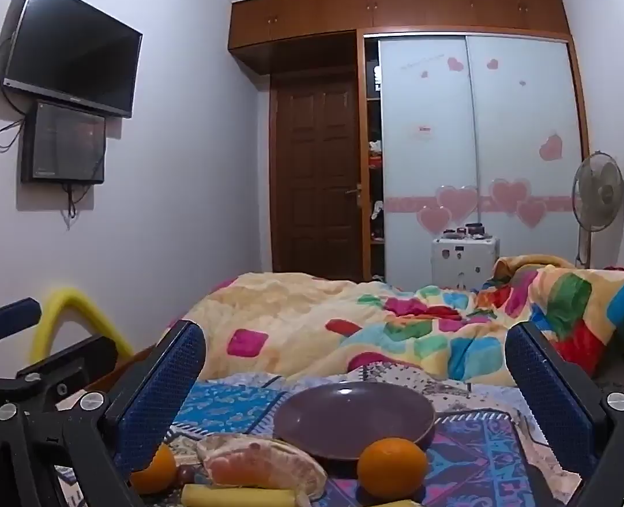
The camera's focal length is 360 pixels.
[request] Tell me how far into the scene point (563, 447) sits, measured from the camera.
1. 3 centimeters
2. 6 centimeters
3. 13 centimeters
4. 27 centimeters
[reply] 2
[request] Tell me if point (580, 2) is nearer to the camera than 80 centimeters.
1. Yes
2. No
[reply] 2
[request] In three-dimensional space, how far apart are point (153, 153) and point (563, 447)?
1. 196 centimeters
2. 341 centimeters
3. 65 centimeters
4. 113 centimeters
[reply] 1
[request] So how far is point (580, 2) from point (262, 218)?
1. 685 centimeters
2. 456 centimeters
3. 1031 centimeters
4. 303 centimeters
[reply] 4
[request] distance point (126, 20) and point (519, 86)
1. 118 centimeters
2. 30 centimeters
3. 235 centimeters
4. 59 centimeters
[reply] 3
